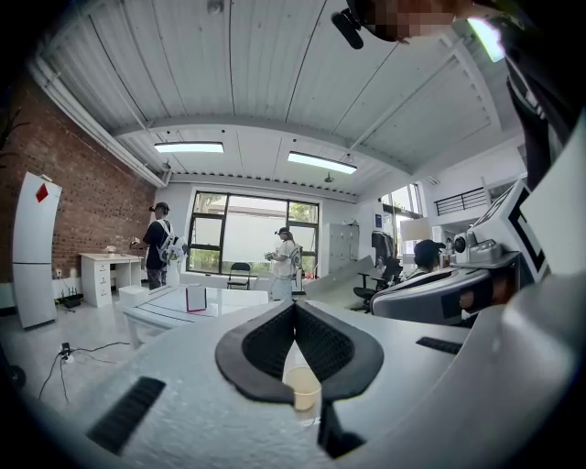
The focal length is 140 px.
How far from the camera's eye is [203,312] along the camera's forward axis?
0.563m

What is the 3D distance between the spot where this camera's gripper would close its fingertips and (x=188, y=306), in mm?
743

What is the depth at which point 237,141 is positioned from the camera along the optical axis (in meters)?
2.032

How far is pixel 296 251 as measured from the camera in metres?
2.395

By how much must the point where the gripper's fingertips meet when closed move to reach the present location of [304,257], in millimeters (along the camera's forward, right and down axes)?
(3775, 331, 683)

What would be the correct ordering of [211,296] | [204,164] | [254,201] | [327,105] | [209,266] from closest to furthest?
[211,296] < [327,105] < [204,164] < [209,266] < [254,201]

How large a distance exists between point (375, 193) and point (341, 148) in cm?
205.6

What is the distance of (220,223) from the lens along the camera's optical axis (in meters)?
3.421

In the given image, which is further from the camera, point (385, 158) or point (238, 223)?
point (238, 223)

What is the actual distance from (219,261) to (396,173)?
478.2 centimetres

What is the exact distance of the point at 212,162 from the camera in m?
2.591

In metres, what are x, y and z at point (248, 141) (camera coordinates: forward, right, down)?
(2.051, -0.751, -1.551)

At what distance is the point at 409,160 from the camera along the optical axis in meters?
2.049

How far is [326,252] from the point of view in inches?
132.00

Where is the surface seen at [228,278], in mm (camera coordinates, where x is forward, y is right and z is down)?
(3055, -1543, 1107)

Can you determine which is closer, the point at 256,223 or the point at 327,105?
the point at 327,105

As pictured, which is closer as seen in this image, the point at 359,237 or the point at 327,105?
the point at 327,105

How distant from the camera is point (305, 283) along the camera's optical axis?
333.5 cm

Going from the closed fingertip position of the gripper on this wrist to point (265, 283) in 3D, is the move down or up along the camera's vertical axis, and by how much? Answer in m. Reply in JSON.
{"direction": "down", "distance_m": 0.549}

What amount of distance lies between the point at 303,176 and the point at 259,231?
1.827 metres

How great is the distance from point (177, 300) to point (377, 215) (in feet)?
17.369

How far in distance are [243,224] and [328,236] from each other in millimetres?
2247

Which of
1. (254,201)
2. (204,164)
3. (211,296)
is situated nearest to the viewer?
(211,296)

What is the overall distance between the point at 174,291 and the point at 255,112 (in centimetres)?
217.8

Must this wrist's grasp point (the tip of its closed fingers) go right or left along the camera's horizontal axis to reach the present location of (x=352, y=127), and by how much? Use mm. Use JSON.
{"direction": "right", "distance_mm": 863}

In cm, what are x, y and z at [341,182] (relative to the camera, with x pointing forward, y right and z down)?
(333.8, 127.6, -127.9)

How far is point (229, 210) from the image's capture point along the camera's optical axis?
353.2 centimetres
